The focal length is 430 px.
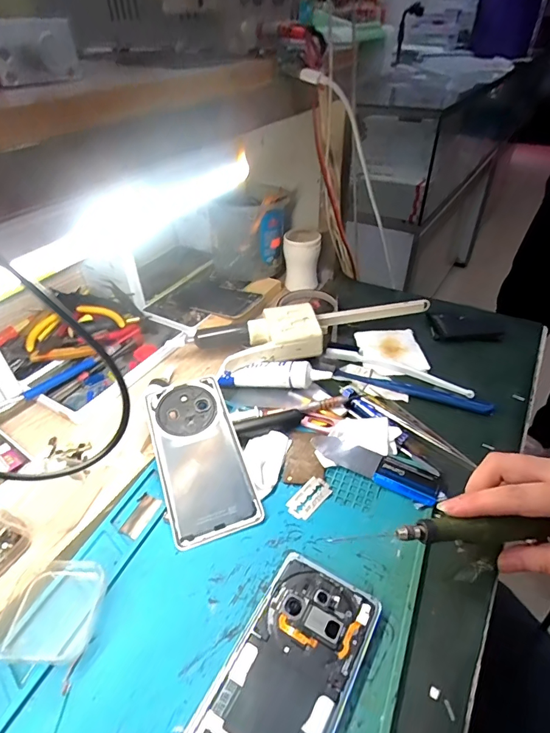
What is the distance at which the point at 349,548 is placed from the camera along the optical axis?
0.335m

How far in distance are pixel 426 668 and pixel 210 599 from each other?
151 millimetres

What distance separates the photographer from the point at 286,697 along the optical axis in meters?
0.257

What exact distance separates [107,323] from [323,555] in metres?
0.390

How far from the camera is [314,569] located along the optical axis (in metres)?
0.315

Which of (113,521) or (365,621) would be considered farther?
(113,521)

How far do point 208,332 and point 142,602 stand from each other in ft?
0.963

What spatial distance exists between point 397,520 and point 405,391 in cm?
15.7

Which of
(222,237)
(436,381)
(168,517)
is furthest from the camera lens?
(222,237)

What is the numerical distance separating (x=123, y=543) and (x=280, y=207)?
463 millimetres

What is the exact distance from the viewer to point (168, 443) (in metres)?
0.396

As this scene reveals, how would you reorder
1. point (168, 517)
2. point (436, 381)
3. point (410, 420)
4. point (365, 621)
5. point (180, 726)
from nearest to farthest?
point (180, 726) → point (365, 621) → point (168, 517) → point (410, 420) → point (436, 381)

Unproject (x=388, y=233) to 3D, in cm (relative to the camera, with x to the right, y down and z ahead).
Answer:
(30.8, -36.2, 115.3)

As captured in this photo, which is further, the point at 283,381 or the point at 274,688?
the point at 283,381

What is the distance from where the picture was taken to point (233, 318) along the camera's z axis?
55.9cm

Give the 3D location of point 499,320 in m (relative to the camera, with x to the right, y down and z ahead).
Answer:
(0.293, -0.061, 0.554)

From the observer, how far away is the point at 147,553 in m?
0.334

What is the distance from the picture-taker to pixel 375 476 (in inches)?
15.01

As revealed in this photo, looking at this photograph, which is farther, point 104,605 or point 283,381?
point 283,381

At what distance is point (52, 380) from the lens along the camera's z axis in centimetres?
49.2

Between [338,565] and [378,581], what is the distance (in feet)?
0.099

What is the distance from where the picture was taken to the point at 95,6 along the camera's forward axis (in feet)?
1.321

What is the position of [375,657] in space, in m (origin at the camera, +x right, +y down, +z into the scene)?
(0.066, 0.190, 0.278)
